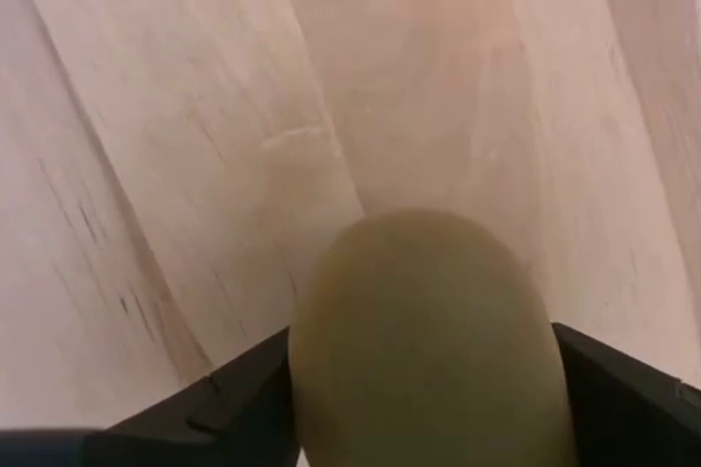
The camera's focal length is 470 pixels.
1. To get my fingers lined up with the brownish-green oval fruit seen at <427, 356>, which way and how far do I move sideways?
0.5 cm left
